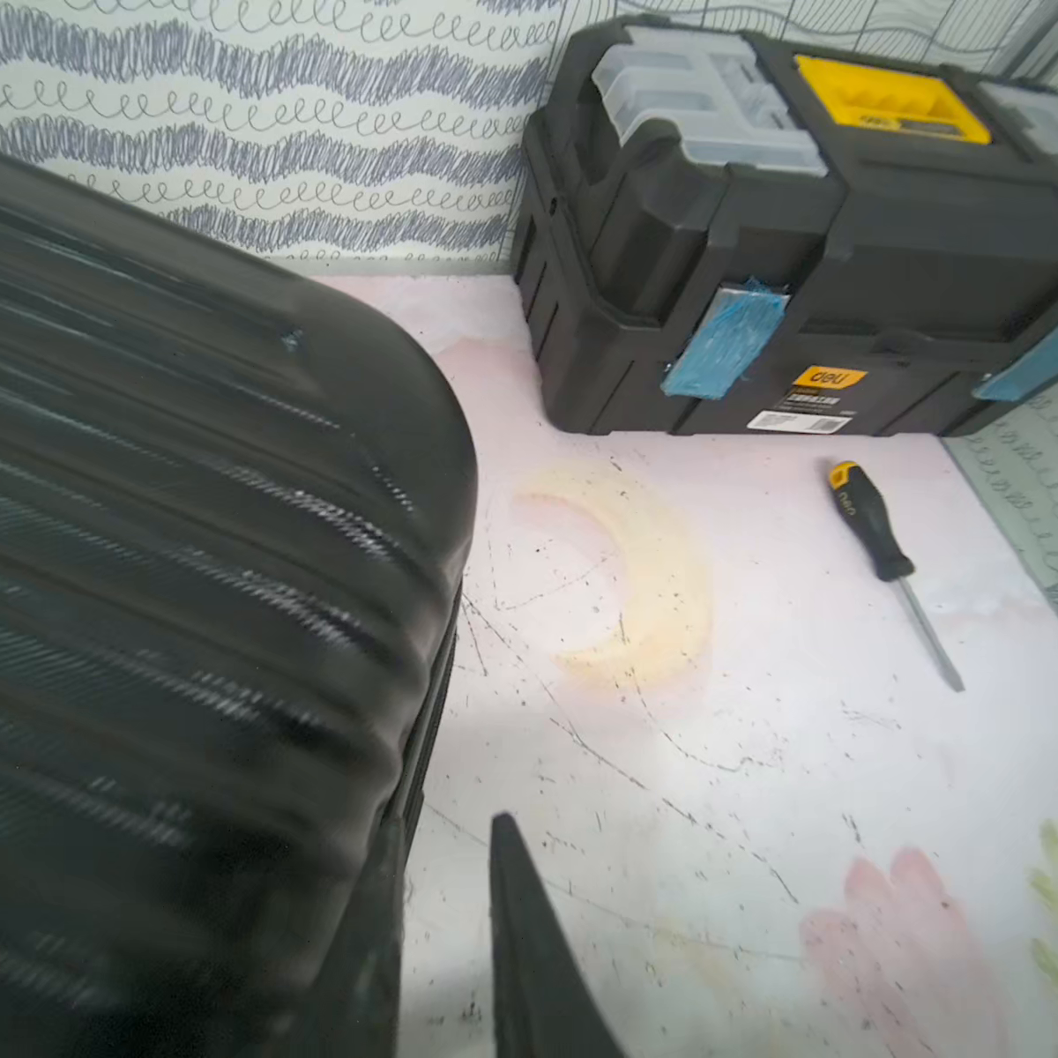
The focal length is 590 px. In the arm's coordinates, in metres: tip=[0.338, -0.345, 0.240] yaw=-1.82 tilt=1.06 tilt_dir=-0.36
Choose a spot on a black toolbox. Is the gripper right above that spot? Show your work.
Black toolbox: pixel (786, 262)
Going straight down, the gripper lands at: (360, 903)
Offset right in the image ~ 0.194 m
Offset up in the image ~ 0.271 m
Image right, in the arm's axes = (cos(yaw), sin(yaw)) = (cos(-1.82), sin(-1.82)) = (-0.247, -0.969)
Image up, in the arm's axes = (-sin(yaw), cos(yaw)) = (0.969, -0.247)
Move = offset right * image right + offset up * image up = 0.194 * (-0.247, -0.969) + 0.271 * (0.969, -0.247) = (0.215, -0.255) m
Target = tip + move = (0.338, -0.345) + (0.215, -0.255) = (0.553, -0.600) m
Length of the move = sqrt(0.215**2 + (-0.255)**2) = 0.334 m
Lined up (within 0.02 m)? 0.334 >= 0.02, so no
